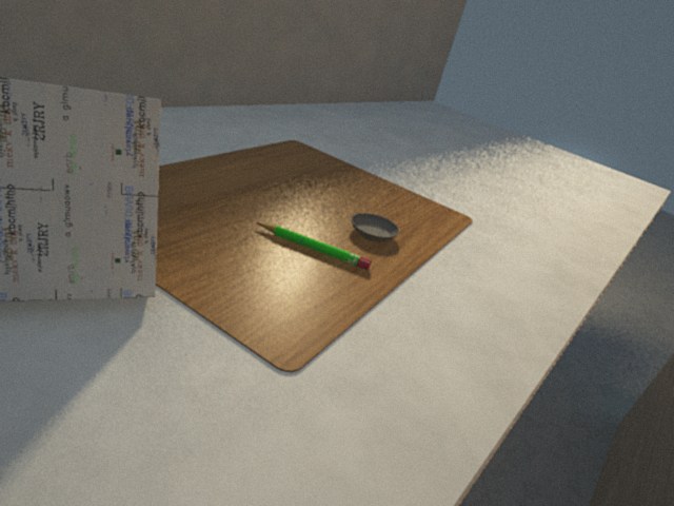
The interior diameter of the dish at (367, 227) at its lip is 6.2cm.
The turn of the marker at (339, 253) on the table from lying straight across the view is 19°.
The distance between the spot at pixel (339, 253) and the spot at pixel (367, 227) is 10.5cm.
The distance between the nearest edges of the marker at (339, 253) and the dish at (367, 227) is 5.5cm.
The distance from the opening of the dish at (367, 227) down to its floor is 1.1cm.
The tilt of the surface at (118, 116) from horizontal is 73°.
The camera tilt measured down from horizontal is 29°.
